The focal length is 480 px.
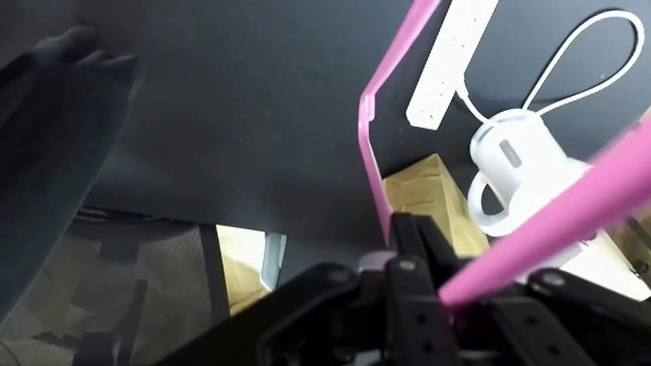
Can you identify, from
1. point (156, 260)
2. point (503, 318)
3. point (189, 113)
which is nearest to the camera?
point (503, 318)

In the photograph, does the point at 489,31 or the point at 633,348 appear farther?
the point at 489,31

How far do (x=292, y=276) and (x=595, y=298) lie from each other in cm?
96.9

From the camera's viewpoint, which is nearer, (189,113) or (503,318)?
(503,318)

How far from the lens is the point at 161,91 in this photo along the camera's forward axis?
2.554 ft

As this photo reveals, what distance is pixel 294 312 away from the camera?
0.344 feet

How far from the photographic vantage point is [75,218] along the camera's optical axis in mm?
1042

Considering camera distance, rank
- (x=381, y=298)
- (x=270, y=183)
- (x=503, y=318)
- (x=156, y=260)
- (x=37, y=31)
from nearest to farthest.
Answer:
(x=503, y=318)
(x=381, y=298)
(x=37, y=31)
(x=270, y=183)
(x=156, y=260)

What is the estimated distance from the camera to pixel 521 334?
93 millimetres

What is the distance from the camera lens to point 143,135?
0.83m

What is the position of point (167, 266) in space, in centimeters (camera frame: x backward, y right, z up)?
(-104.8, -34.3, -18.2)

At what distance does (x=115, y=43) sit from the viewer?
2.370 feet

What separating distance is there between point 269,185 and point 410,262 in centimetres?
80.1

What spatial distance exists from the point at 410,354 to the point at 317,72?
724 millimetres

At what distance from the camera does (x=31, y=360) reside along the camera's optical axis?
88.1 centimetres

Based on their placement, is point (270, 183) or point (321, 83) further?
point (270, 183)

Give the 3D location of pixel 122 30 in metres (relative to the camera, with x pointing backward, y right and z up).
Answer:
(-0.711, -0.296, 0.222)

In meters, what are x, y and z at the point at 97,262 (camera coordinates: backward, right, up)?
(-1.013, -0.478, -0.169)

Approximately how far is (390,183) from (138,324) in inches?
22.73

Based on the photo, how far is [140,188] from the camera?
35.30 inches

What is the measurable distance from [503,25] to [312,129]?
0.35m

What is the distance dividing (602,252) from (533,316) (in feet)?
5.63

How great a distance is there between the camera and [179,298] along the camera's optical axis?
101.5 cm
